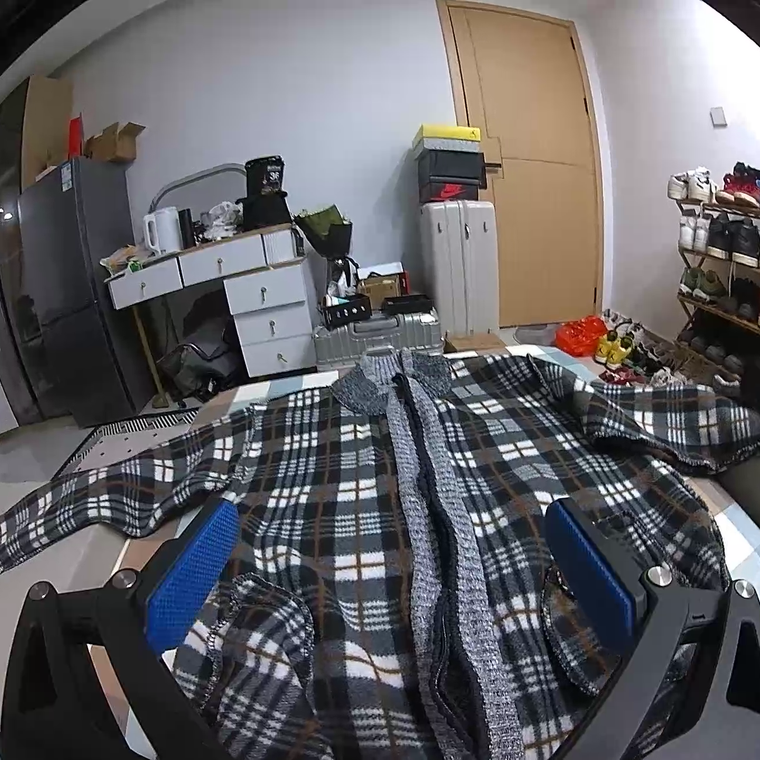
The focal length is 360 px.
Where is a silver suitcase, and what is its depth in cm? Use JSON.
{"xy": [339, 346], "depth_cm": 124.7}
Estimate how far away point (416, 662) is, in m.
0.19
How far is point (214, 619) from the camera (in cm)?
20.2
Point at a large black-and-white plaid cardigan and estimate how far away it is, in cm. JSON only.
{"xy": [389, 608], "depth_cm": 23.4}
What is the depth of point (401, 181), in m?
1.56
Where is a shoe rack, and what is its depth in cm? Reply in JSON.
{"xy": [687, 307], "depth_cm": 117.2}
